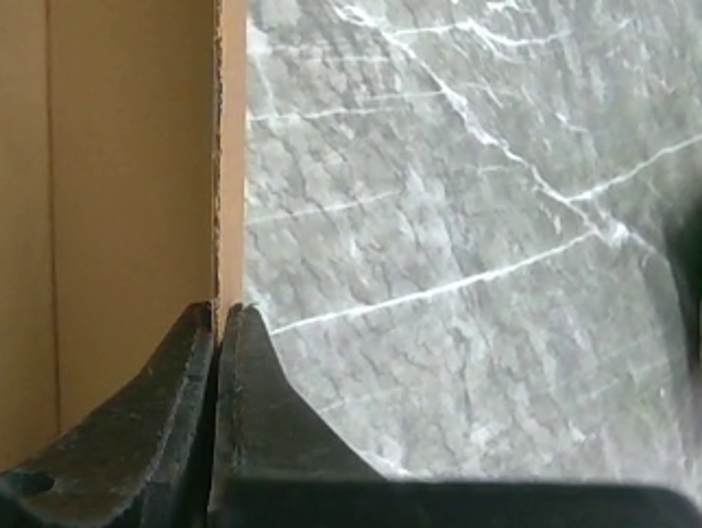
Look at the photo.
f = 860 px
The spot at pixel (x=330, y=243) and the spot at pixel (x=650, y=450): which one is nearer to the camera? -> That would be the spot at pixel (x=330, y=243).
Find the difference in distance from the camera, the spot at pixel (x=487, y=435) versus the spot at pixel (x=64, y=90). Use centimetres. -> 16.4 centimeters.
For this image, determine the depth of the spot at pixel (x=382, y=334). Use centimetres. -> Its depth is about 33.9 centimeters.
Judging by depth only, is the spot at pixel (x=543, y=208) nearer to the viewer than the spot at pixel (x=690, y=481)? (yes/no) -> Yes
How far is the spot at pixel (x=64, y=90) from the spot at pixel (x=650, y=450)? Use centimetres. -> 38.9 centimeters
